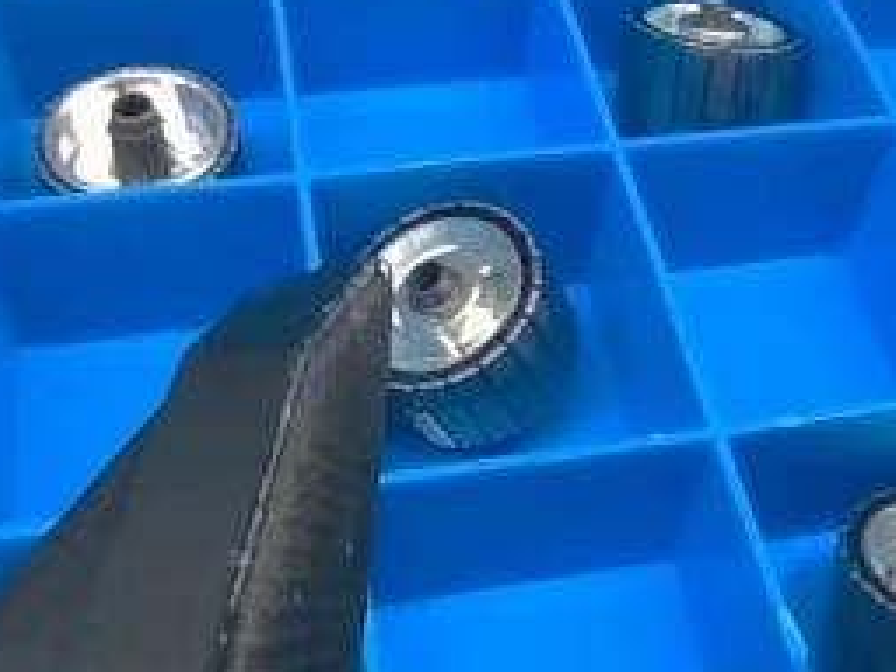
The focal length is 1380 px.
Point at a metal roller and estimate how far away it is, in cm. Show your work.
Position in the image: (712, 61)
Edge pixels: (621, 64), (799, 64)
Span in pixels = 799 - 621 = 178 px
Physical span ~ 3.3 cm
Depth = focal length * physical span / span in pixels = 1380 * 3.3 / 178 = 25.6 cm
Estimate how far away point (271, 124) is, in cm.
25.2
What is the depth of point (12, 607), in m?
0.067
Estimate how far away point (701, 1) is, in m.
0.267
